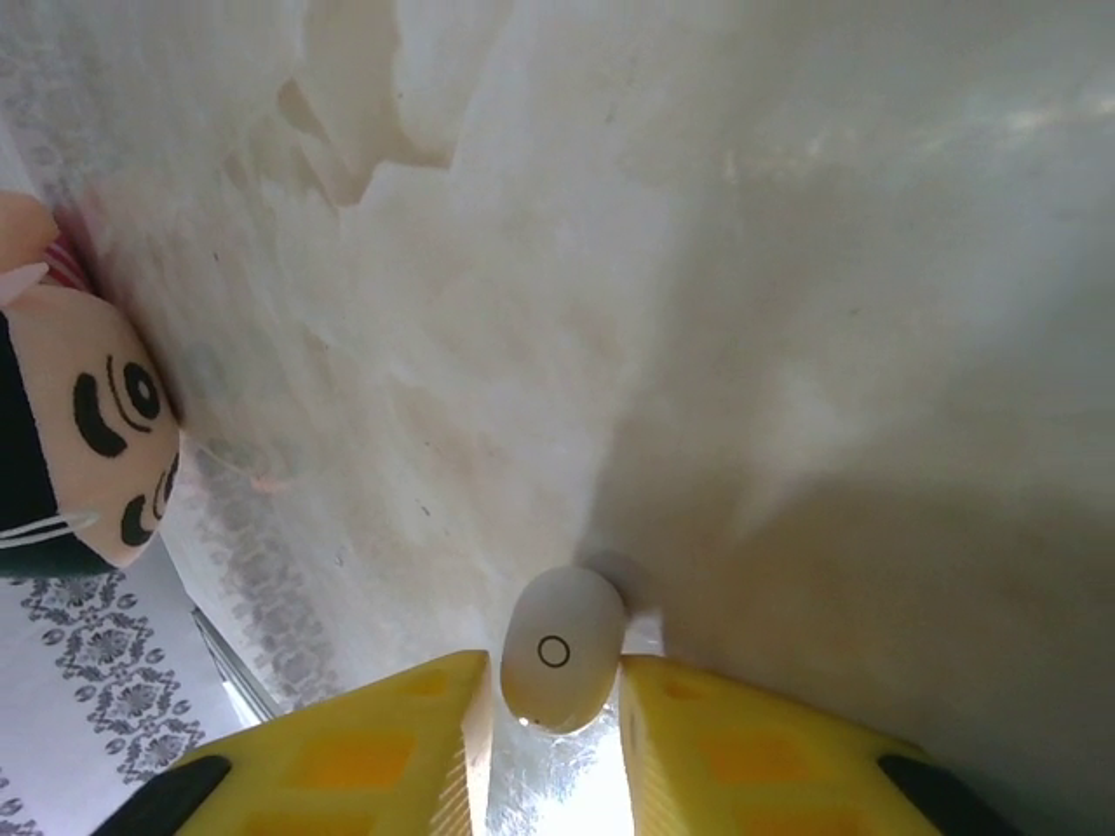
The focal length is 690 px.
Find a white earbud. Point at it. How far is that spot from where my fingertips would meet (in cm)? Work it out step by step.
Where the fingertips would meet: pixel (562, 684), depth: about 9.3 cm
White earbud: pixel (567, 627), depth: about 8.6 cm
Ahead = object depth - fingertip depth = 8.6 - 9.3 = -0.7 cm
Right of the fingertips: about 0.1 cm
Down from the fingertips: about -1.0 cm
Distance = sqrt(ahead^2 + right^2 + down^2) = sqrt((-0.7)^2 + 0.1^2 + (-1.0)^2) = 1.2 cm
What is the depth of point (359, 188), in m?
0.10
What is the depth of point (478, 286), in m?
0.09
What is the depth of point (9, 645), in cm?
53.5
